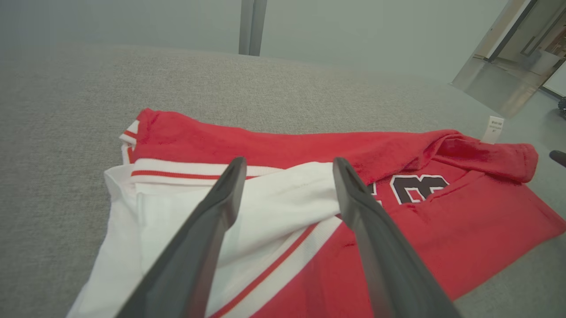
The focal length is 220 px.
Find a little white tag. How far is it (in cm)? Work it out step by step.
Pixel: (494, 129)
Opposite edges: (489, 142), (498, 117)
Apparent span = √((498 − 489)² + (142 − 117)²) = 27 px
Actual span ≈ 3.0 cm
Distance = focal length × actual span ÷ apparent span = 220 × 3.0 ÷ 27 = 24.4 cm
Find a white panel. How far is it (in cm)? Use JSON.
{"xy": [283, 198], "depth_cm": 14.2}
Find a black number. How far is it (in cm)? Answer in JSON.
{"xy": [417, 187], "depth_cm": 20.6}
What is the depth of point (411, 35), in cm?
80.4
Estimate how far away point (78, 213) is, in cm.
13.0
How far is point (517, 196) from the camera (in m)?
0.226
